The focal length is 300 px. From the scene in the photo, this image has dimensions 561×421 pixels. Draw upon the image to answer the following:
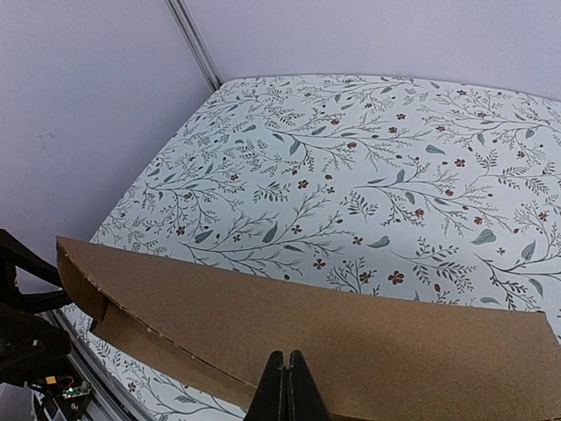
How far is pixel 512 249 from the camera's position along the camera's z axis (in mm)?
275

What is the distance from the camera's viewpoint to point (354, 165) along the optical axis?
433 millimetres

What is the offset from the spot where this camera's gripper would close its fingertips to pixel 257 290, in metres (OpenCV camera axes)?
(-0.013, -0.012, 0.051)

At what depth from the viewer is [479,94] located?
0.445 metres

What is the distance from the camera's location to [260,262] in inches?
14.93

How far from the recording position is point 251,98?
2.179 ft

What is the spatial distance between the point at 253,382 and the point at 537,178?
44.1 centimetres

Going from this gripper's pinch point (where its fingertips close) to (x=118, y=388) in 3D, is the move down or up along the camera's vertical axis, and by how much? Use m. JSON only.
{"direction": "down", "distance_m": 0.194}

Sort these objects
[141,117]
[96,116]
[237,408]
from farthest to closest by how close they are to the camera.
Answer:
1. [141,117]
2. [96,116]
3. [237,408]

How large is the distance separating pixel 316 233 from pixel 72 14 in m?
0.648

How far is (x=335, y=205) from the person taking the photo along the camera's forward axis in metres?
0.399

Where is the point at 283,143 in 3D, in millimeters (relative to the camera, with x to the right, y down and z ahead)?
(3, -114, 517)

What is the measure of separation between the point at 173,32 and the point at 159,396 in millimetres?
786

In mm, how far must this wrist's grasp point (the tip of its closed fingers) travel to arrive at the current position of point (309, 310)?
37

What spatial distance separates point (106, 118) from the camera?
0.569 m

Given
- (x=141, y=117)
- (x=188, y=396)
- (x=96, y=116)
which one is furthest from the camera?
(x=141, y=117)

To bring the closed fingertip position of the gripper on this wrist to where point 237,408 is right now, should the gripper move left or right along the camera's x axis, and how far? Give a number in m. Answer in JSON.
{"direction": "left", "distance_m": 0.049}

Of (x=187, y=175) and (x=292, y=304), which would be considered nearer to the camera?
(x=292, y=304)

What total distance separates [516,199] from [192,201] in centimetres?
49.9

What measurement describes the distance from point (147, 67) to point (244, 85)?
0.251 meters

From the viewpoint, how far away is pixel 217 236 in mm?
431

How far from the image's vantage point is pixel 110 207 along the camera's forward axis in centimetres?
62.4

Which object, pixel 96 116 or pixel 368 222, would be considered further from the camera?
pixel 96 116

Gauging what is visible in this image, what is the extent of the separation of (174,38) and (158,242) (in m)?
0.543

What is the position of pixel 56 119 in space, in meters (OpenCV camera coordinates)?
(-0.457, -0.180, 0.470)

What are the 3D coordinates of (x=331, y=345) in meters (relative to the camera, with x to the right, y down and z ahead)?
(0.019, 0.052, 0.105)

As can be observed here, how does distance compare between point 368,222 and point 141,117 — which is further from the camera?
point 141,117
